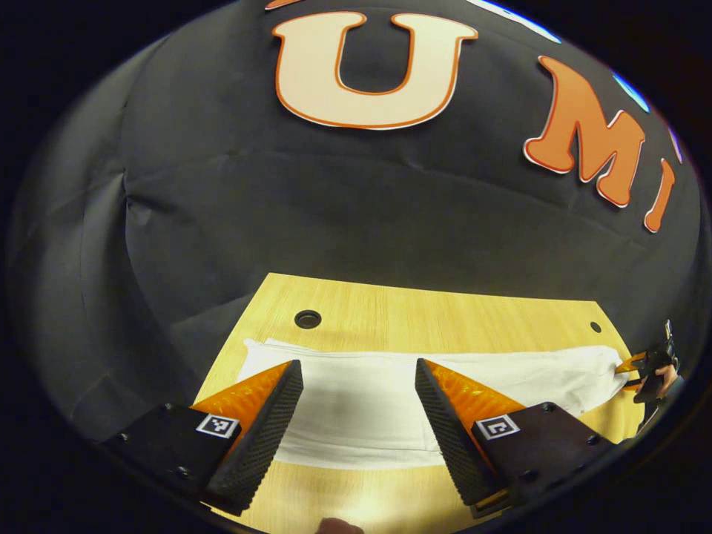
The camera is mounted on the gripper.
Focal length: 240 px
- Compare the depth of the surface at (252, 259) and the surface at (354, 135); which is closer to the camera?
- the surface at (354, 135)
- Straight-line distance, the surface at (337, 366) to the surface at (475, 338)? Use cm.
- 30.7 centimetres
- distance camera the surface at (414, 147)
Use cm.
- 32.8 centimetres
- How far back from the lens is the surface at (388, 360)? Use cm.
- 38.0 centimetres
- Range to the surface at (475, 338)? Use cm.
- 45.3 centimetres
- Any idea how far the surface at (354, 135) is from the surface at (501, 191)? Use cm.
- 28.1 centimetres
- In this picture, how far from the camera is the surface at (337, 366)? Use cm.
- 36.6 centimetres
